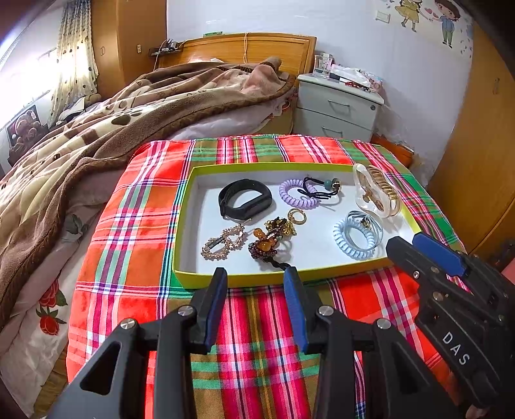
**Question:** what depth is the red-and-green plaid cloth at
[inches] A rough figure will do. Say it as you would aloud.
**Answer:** Five inches.

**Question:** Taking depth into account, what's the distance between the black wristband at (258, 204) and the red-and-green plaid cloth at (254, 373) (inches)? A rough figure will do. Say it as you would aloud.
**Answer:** Seven inches.

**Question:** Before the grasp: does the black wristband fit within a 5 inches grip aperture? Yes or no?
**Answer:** Yes.

